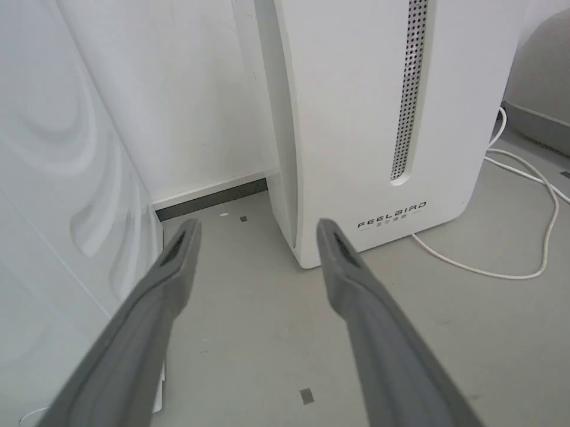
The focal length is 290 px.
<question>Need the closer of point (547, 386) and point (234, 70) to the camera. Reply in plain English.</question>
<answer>Comparing point (547, 386) with point (234, 70), the nearer to the camera is point (547, 386).</answer>
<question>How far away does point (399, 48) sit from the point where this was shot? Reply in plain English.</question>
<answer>Seen from the camera, point (399, 48) lies at a depth of 37.6 cm.</answer>
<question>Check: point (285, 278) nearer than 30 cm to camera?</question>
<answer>No</answer>
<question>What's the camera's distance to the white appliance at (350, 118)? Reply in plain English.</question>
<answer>The range from the camera to the white appliance at (350, 118) is 41.1 cm.</answer>
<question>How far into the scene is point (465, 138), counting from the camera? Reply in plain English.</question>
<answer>Point (465, 138) lies at roughly 51.4 cm from the camera.</answer>
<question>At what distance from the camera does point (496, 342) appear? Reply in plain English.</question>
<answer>Along the camera's viewing axis, point (496, 342) is 48.2 cm out.</answer>
